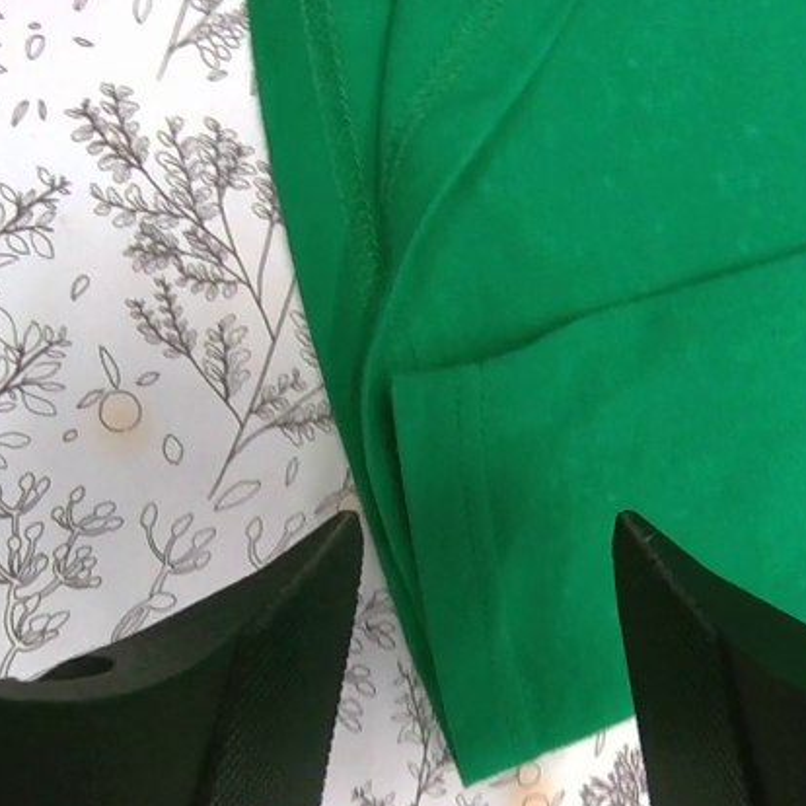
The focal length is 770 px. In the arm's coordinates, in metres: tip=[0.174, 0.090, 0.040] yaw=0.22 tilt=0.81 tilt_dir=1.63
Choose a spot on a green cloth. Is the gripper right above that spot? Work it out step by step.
Green cloth: pixel (721, 246)
Spot straight below the gripper: (467, 505)
Gap right in the picture ≈ 0.062 m
Gap up in the picture ≈ 0.060 m
Picture right, in the arm's axes = (cos(yaw), sin(yaw)) = (cos(0.22), sin(0.22)) = (0.976, 0.218)
Picture up, in the arm's axes = (-sin(yaw), cos(yaw)) = (-0.218, 0.976)
Move = gap right · picture right + gap up · picture up = 0.062 · (0.976, 0.218) + 0.060 · (-0.218, 0.976) = (0.047, 0.072) m
New position = tip + move = (0.174, 0.090) + (0.047, 0.072) = (0.221, 0.162) m
Distance to move = √(0.047² + 0.072²) = 0.086 m
Lined up (within 0.02 m)? 0.086 ≥ 0.02, so no
